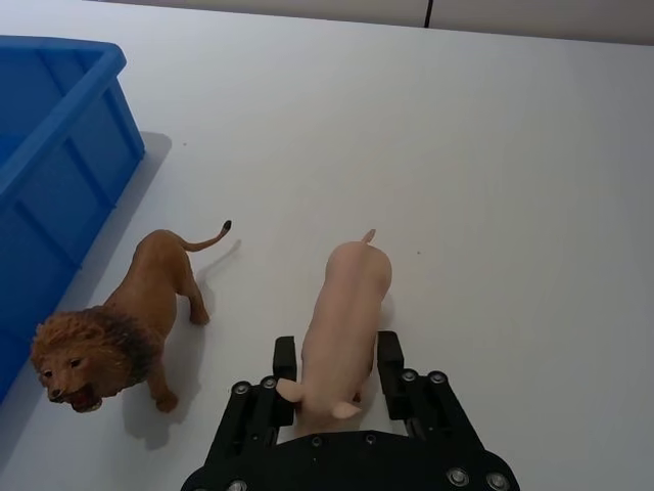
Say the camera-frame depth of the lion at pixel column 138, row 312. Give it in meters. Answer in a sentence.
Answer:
From the look of it, the lion at pixel column 138, row 312 is 0.155 m from the camera.
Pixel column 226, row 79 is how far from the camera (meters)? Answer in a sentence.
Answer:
Looking through the camera, pixel column 226, row 79 is about 0.350 m away.
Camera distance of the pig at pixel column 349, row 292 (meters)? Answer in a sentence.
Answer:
The pig at pixel column 349, row 292 lies at roughly 0.172 m from the camera.
